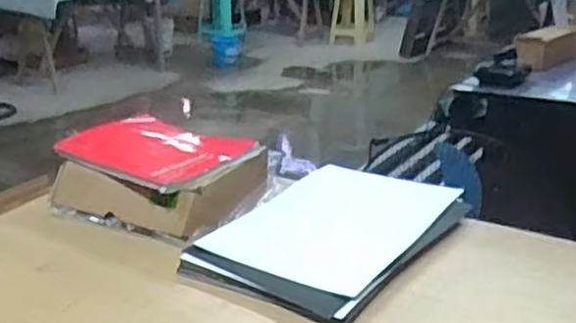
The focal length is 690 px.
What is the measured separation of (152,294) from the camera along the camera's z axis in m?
0.906

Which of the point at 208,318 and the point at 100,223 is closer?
the point at 208,318

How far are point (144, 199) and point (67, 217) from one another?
0.159m

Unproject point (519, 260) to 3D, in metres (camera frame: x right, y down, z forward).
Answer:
(0.335, 0.144, 0.996)

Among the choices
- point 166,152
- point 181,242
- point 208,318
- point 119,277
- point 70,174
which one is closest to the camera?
point 208,318

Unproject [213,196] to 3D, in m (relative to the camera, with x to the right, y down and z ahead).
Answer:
(-0.119, 0.057, 1.099)

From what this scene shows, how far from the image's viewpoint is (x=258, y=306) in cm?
87.9

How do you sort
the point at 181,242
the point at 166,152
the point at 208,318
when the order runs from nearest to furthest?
1. the point at 208,318
2. the point at 181,242
3. the point at 166,152

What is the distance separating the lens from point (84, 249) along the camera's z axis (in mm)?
1034

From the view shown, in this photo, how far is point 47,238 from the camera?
107.8 cm

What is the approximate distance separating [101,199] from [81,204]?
4.6cm

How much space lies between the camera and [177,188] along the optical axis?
107.0cm

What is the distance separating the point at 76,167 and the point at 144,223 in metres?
0.191

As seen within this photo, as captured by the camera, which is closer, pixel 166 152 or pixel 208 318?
pixel 208 318

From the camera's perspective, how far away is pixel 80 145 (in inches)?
49.00

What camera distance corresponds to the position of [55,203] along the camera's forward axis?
3.807 ft

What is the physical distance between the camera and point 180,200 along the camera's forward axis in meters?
1.064

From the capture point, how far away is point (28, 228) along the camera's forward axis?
112.1 centimetres

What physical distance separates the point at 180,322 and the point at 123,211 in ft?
1.049

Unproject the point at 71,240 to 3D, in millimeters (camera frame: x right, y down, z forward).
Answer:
(-340, 123, 1070)

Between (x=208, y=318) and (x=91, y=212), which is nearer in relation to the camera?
(x=208, y=318)

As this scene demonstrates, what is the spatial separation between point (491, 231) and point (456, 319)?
0.913 feet

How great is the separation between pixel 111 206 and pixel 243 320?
14.98 inches
